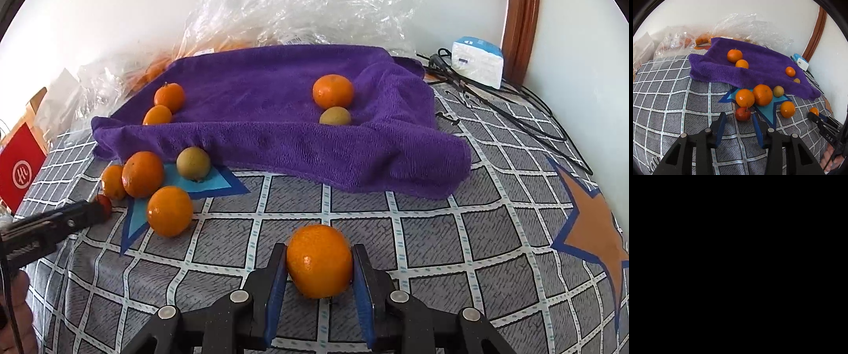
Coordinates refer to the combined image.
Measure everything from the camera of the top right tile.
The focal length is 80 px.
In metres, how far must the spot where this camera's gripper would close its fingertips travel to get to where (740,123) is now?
0.015

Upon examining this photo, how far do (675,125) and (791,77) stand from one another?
1.112ft

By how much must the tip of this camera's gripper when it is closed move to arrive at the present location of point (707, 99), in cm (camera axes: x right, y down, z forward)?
(-5.5, -2.5, 0.5)

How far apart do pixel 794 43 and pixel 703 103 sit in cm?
66.8

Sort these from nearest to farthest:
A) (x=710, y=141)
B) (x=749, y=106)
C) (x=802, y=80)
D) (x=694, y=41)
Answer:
(x=710, y=141) → (x=749, y=106) → (x=694, y=41) → (x=802, y=80)

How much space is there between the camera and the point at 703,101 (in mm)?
131

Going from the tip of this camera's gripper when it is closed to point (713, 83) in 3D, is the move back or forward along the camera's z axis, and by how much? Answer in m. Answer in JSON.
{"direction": "forward", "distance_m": 0.029}

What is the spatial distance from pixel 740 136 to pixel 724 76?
0.337 feet

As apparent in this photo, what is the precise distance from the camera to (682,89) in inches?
5.05

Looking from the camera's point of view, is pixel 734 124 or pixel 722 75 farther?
pixel 722 75

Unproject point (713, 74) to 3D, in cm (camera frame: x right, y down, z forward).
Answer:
(-4.8, -3.5, 14.6)

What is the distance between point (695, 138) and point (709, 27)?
0.435 meters

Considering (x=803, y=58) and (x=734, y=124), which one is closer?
(x=734, y=124)

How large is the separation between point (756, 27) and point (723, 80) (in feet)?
1.205

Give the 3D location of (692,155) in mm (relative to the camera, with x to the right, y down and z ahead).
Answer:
(-46, 60, 53)

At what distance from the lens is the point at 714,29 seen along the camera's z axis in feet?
0.913

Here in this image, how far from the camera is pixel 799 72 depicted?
254mm

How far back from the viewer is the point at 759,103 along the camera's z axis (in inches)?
5.53

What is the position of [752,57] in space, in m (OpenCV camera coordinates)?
(0.045, -0.123, 0.266)

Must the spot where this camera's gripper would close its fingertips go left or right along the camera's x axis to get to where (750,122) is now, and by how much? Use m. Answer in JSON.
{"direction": "right", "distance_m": 0.018}

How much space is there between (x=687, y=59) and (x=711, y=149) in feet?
0.732

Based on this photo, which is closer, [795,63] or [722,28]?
[722,28]

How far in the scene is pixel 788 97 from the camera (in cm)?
18.7

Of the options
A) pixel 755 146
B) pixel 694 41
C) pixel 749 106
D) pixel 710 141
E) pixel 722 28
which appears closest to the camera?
pixel 710 141

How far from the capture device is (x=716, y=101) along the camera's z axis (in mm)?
137

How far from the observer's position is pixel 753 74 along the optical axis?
15.4 centimetres

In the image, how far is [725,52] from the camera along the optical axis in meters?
0.240
